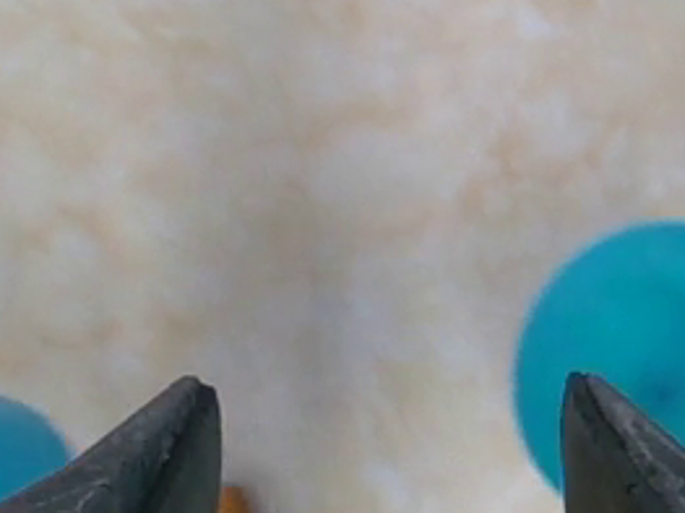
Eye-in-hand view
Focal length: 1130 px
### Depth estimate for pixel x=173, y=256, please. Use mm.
515 millimetres

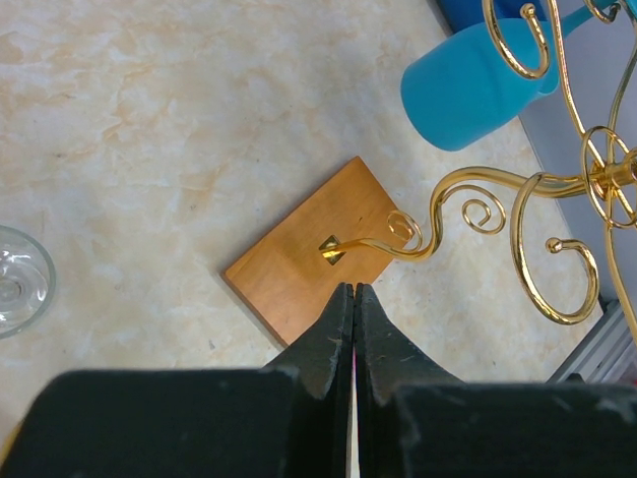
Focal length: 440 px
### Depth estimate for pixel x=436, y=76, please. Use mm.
322 millimetres

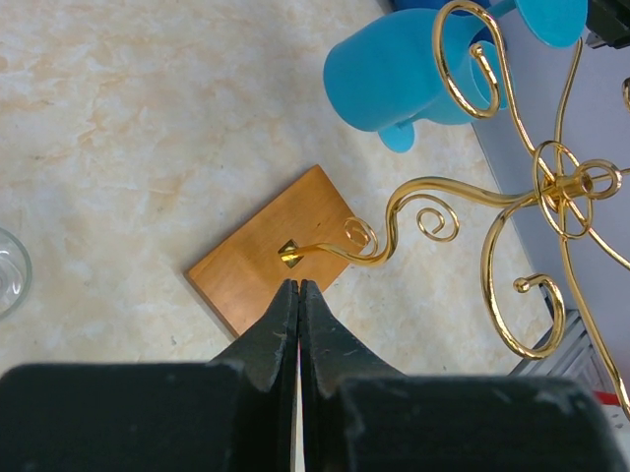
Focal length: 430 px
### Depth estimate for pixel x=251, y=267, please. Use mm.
458 millimetres

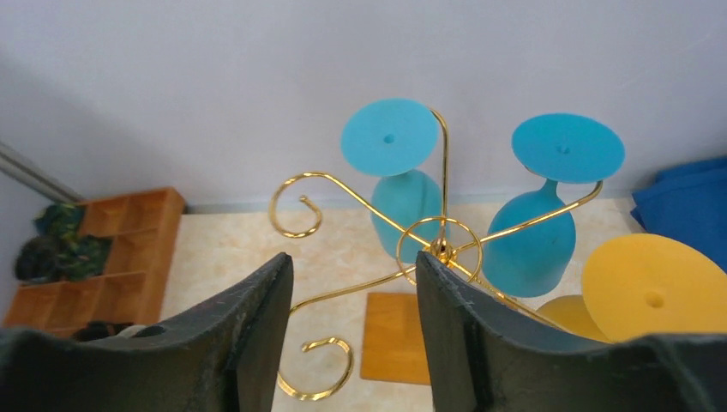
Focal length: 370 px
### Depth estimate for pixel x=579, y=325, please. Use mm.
266 millimetres

